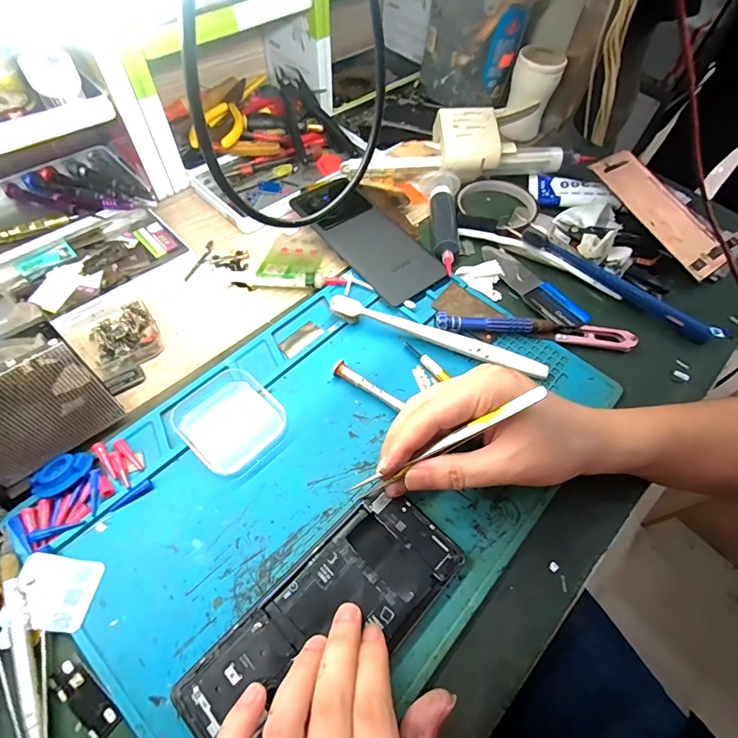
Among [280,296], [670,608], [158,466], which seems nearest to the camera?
[158,466]

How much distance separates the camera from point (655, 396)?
328 mm

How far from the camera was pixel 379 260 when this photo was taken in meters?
0.384

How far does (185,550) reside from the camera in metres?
0.253

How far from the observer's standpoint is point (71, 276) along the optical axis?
0.367m

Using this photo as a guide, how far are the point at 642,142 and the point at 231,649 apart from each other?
1.385 meters

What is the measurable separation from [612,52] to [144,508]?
1.935 ft

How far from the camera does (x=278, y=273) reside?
1.205 ft

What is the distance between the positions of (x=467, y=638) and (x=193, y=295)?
0.336 metres

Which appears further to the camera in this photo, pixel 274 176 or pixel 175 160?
pixel 274 176

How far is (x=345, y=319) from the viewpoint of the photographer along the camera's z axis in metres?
0.350

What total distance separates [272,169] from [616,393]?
16.23 inches

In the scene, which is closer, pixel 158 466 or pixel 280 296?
pixel 158 466

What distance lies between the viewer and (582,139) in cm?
53.3

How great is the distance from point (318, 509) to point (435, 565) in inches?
3.26

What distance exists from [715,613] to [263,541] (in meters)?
1.217

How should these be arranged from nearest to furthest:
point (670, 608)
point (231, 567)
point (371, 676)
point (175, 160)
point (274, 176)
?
1. point (371, 676)
2. point (231, 567)
3. point (175, 160)
4. point (274, 176)
5. point (670, 608)

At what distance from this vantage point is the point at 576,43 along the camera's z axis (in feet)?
1.605

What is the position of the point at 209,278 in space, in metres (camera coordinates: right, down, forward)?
(-0.144, -0.081, 0.380)

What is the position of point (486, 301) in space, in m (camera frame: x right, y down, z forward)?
(0.107, -0.061, 0.376)

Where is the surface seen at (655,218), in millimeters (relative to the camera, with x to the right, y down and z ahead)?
(288, -150, 417)

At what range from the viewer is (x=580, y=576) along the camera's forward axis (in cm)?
25.5
